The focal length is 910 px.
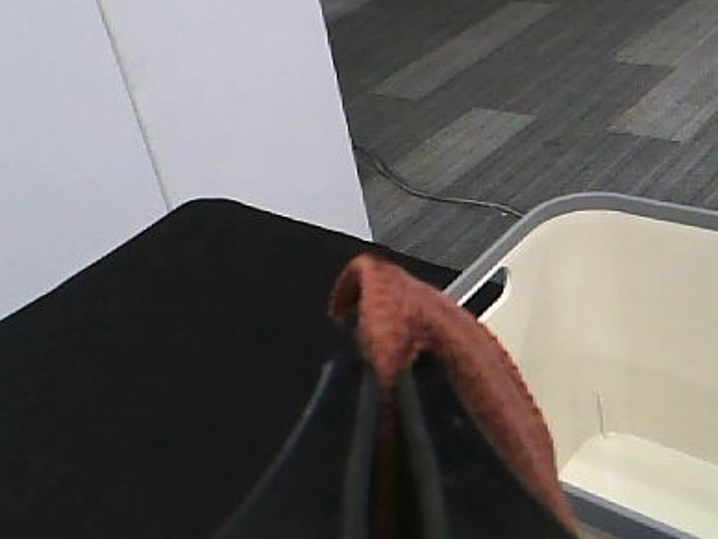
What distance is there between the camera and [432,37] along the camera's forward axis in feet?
11.85

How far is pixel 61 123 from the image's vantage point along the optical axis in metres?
1.10

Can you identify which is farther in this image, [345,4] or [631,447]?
[345,4]

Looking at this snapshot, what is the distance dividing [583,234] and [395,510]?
22.55 inches

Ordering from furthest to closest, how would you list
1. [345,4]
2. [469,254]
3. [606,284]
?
[345,4] → [469,254] → [606,284]

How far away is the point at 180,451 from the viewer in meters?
0.82

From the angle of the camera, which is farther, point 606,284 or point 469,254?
point 469,254

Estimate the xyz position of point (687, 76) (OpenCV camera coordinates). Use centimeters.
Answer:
(103.9, -60.8, 283.4)

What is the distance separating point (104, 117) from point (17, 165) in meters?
0.13

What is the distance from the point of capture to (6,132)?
104.6 cm

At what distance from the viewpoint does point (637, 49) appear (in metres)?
3.09

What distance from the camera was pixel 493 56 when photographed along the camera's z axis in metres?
3.33

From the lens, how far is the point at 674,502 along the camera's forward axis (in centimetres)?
66.3

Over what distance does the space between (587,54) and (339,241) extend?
7.694ft

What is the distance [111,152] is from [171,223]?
11.8 centimetres

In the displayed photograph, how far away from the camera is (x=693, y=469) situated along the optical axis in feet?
2.24

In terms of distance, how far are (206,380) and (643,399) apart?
413 millimetres

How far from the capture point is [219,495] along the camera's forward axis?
30.27 inches

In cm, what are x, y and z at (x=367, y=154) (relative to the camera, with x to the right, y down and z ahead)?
(2.6, -36.1, 285.7)

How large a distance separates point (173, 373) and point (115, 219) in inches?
13.46

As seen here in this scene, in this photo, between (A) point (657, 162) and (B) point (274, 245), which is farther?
(A) point (657, 162)

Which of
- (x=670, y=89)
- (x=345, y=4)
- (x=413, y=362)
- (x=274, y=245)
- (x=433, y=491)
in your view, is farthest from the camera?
(x=345, y=4)

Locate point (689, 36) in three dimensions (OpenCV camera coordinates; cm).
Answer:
(114.3, -80.5, 308.8)
